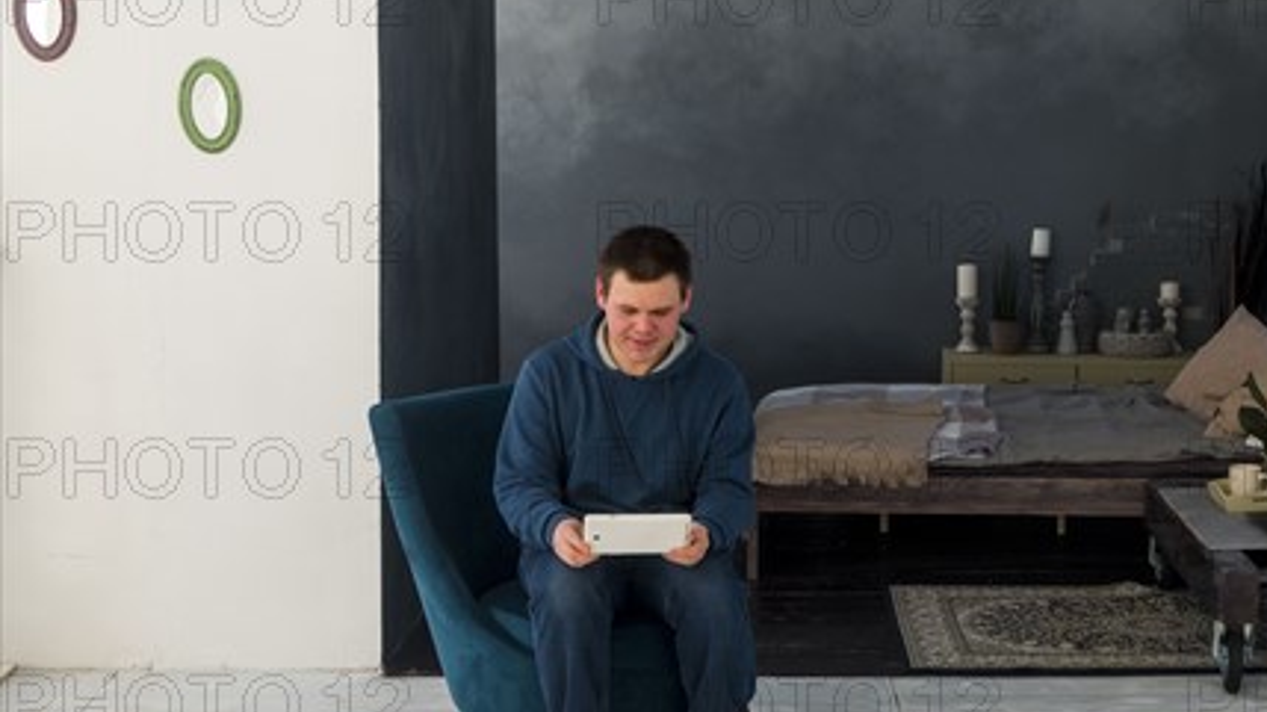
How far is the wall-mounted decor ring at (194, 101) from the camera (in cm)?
584.4
